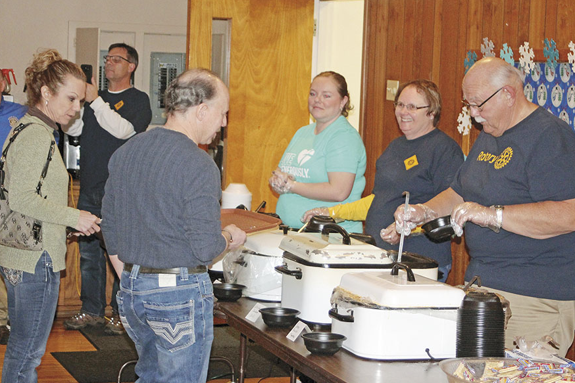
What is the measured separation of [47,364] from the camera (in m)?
4.24

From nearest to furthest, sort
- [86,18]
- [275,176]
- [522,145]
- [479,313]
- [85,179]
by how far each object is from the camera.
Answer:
[479,313] → [522,145] → [275,176] → [85,179] → [86,18]

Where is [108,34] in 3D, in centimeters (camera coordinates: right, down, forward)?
(-161, -141, 702)

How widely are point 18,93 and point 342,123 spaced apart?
163 inches

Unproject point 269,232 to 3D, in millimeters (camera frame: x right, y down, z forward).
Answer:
(-68, 153, 2928)

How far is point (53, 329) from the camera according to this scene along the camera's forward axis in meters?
4.94

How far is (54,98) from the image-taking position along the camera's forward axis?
2642mm

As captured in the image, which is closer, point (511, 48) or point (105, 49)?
point (511, 48)

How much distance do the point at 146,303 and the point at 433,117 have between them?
168 centimetres

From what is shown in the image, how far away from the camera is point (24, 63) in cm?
678

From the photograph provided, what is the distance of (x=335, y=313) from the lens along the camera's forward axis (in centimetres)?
218

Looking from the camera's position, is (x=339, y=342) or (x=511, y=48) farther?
(x=511, y=48)

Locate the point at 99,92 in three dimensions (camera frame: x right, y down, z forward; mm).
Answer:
(-1211, -638, 5014)

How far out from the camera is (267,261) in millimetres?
2773

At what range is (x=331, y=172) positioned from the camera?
3515mm

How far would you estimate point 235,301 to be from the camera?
283cm

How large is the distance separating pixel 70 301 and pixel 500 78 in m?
3.59

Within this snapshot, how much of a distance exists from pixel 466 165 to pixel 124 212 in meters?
1.27

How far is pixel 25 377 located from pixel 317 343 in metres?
1.09

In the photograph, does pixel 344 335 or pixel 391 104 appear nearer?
pixel 344 335

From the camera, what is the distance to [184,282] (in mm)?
2195

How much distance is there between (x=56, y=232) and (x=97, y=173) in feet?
7.16

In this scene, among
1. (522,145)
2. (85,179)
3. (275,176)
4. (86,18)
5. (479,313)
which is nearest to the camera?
(479,313)
